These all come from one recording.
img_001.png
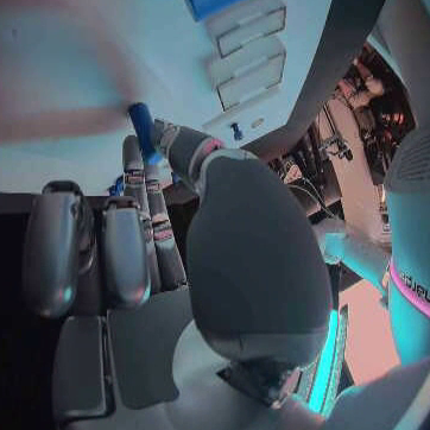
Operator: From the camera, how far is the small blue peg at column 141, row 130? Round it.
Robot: 11 cm
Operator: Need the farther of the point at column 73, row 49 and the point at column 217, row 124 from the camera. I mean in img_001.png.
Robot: the point at column 217, row 124
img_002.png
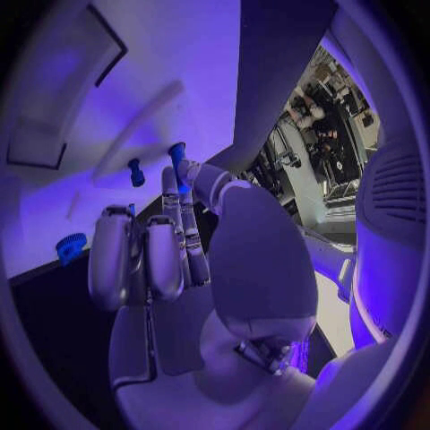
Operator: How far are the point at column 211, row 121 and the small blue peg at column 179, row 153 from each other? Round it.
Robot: 5 cm
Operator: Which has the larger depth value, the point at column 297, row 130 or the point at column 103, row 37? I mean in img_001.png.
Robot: the point at column 297, row 130
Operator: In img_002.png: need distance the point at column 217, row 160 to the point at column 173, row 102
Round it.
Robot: 19 cm
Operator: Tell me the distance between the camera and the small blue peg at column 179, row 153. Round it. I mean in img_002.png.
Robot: 12 cm
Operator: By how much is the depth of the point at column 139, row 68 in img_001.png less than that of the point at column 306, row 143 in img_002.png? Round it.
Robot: 190 cm
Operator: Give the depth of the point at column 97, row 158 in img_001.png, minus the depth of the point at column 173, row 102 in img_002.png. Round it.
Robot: 7 cm
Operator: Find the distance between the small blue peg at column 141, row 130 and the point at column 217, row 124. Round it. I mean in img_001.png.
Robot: 12 cm
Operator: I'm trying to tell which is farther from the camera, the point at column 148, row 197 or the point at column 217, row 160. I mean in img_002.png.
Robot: the point at column 217, row 160
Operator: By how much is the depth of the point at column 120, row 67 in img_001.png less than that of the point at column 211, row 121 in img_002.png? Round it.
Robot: 5 cm
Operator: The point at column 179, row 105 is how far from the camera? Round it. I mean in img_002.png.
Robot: 8 cm
